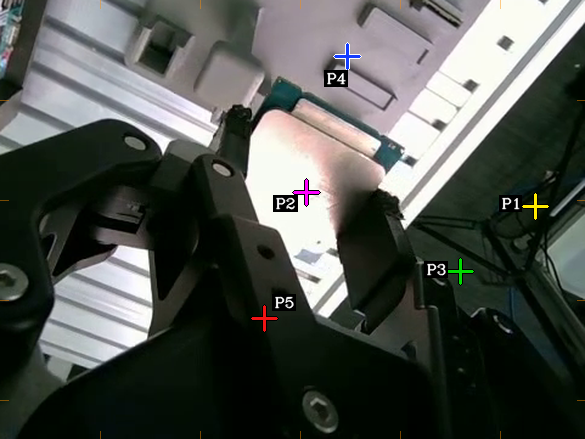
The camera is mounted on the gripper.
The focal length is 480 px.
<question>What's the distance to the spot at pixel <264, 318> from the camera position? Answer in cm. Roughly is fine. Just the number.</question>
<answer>7</answer>
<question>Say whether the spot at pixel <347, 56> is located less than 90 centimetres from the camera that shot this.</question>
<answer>yes</answer>
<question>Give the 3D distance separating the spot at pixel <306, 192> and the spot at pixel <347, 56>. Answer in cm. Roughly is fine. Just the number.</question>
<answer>25</answer>
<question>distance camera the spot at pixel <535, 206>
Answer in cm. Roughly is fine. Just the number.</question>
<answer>138</answer>
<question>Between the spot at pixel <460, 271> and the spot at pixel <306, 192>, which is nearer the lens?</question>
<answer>spot at pixel <306, 192></answer>
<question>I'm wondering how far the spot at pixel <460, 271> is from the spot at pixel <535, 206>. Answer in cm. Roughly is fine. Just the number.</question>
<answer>34</answer>
